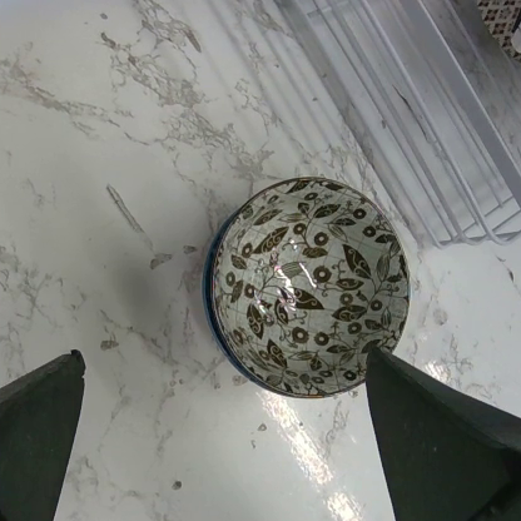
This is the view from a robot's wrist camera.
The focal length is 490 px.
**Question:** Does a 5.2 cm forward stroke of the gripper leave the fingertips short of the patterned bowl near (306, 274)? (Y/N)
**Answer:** Y.

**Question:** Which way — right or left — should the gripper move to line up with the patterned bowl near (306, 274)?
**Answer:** right

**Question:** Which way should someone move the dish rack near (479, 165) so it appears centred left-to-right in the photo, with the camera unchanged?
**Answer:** left

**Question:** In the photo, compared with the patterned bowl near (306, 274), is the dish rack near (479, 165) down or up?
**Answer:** up

